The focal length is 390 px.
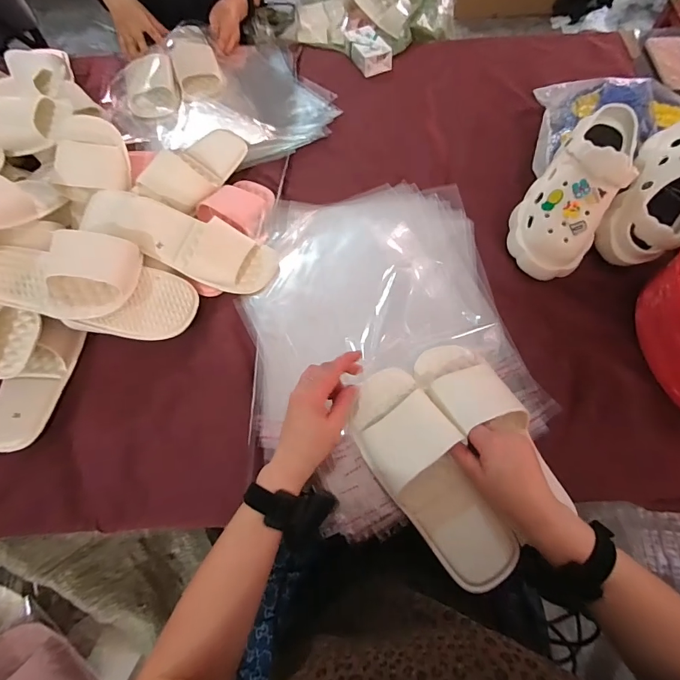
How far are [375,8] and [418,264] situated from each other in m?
0.80

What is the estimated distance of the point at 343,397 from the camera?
0.46 metres

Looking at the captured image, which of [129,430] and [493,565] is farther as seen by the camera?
[129,430]

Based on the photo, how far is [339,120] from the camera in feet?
2.63

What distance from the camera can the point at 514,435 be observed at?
41.4 cm

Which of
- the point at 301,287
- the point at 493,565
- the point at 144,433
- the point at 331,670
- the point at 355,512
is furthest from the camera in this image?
the point at 301,287

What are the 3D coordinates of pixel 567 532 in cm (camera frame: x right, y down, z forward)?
(21.9, 18.5, 35.6)

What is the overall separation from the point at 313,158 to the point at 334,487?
612 mm

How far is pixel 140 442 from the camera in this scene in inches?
21.00

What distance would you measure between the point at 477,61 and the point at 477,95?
0.12 meters

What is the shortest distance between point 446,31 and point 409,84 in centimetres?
26.3

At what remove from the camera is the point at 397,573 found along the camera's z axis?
0.45 metres

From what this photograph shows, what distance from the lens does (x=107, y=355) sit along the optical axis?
592 millimetres

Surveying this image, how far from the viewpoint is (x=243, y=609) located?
0.38 metres

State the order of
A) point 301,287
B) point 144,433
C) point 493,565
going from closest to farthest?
point 493,565 < point 144,433 < point 301,287

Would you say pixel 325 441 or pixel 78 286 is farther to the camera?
pixel 78 286

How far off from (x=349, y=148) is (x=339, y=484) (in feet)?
2.12

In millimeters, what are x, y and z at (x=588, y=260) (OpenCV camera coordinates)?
(409, -130, 605)

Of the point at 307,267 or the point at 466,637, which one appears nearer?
the point at 466,637

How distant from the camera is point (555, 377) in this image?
0.53 meters

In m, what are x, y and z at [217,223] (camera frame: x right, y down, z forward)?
(-0.187, -0.180, 0.613)

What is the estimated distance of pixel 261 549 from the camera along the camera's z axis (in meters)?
0.39

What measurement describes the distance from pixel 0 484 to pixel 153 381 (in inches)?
8.76
